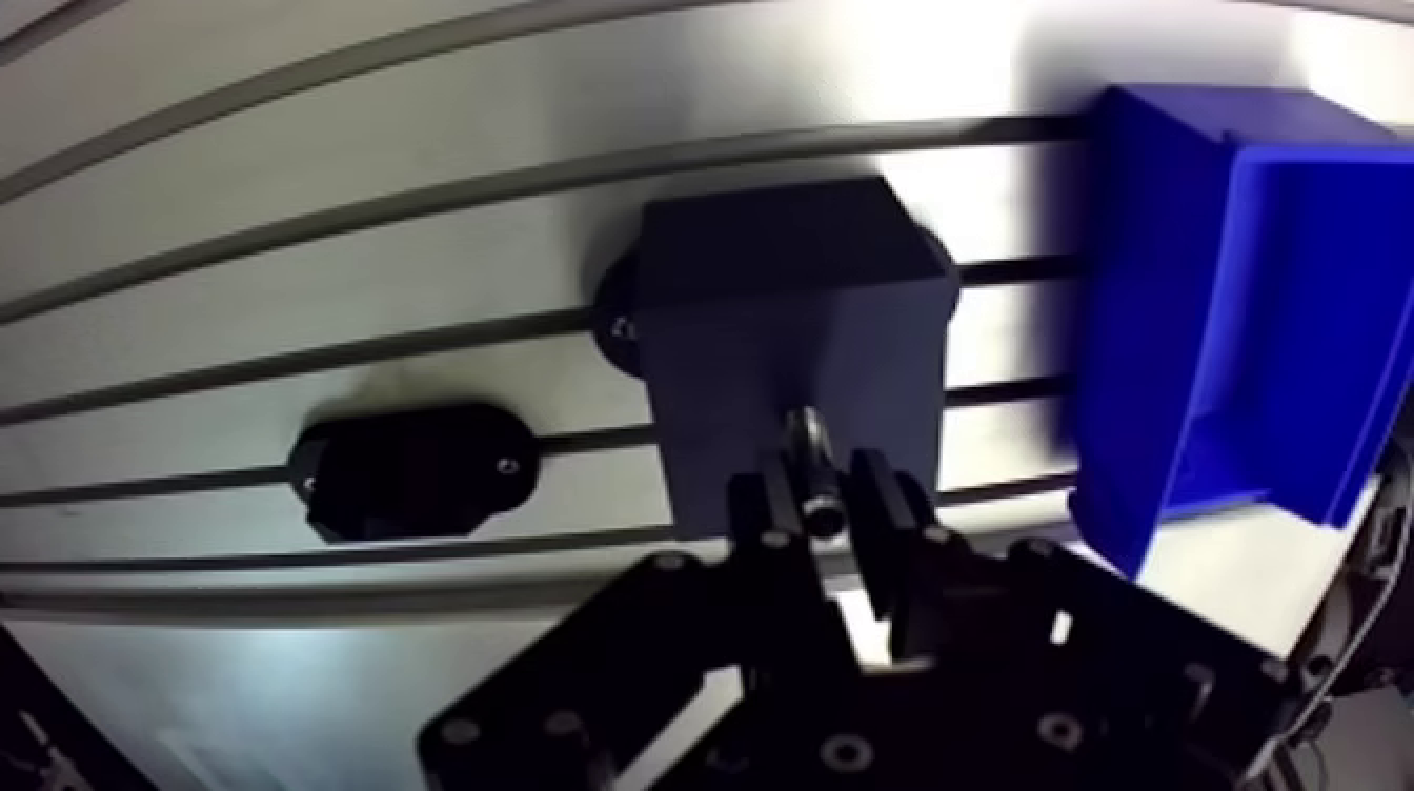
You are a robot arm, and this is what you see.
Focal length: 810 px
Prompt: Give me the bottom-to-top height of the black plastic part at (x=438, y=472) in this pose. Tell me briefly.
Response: I'd say 39 mm.

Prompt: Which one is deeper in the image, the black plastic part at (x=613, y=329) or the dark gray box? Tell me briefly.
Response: The black plastic part is further.

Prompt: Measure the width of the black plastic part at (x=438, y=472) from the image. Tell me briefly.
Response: Roughly 45 mm.

